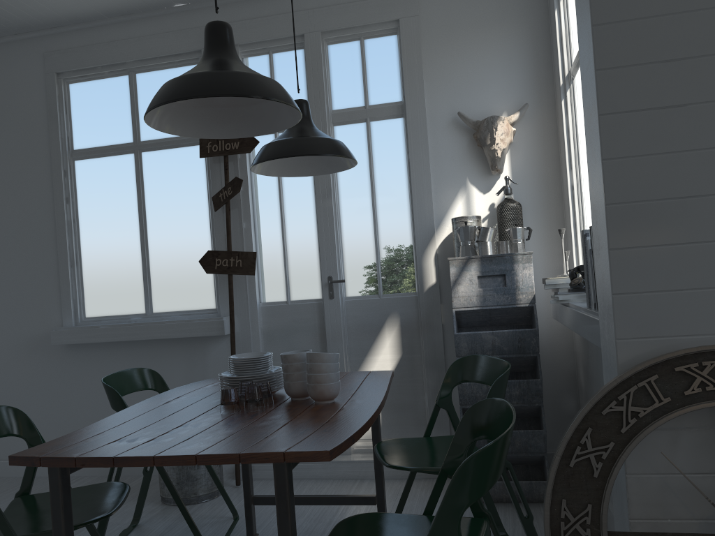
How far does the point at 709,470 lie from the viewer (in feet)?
6.50

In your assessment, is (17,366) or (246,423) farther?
(17,366)

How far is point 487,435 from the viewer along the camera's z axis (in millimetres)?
2116

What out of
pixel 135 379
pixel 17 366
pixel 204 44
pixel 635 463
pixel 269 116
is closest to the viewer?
pixel 635 463

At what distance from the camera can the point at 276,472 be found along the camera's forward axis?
1850 millimetres

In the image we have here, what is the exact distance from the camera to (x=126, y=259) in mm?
5049

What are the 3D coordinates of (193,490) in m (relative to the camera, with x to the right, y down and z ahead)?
(-1.10, 1.42, 4.17)

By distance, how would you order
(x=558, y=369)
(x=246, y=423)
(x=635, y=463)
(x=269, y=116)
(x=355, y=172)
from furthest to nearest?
(x=355, y=172), (x=558, y=369), (x=269, y=116), (x=246, y=423), (x=635, y=463)

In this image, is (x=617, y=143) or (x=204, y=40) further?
(x=204, y=40)

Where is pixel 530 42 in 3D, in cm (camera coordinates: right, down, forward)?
(121, -166, 434)

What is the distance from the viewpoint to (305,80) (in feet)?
15.5

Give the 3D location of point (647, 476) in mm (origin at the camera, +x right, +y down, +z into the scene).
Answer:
(947, 643, 2020)

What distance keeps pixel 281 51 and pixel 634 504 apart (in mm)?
3986

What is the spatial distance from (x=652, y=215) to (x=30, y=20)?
494 cm

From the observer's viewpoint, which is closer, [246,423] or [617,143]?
[617,143]

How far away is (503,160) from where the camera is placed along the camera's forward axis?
4284 millimetres

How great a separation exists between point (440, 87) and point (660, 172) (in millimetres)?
2703

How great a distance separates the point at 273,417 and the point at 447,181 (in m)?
2.62

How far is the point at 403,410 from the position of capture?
459 centimetres

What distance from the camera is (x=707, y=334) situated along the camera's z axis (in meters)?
1.98

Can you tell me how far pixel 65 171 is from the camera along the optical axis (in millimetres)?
5105

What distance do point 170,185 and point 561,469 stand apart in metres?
3.92

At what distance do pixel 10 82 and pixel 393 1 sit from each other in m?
3.26
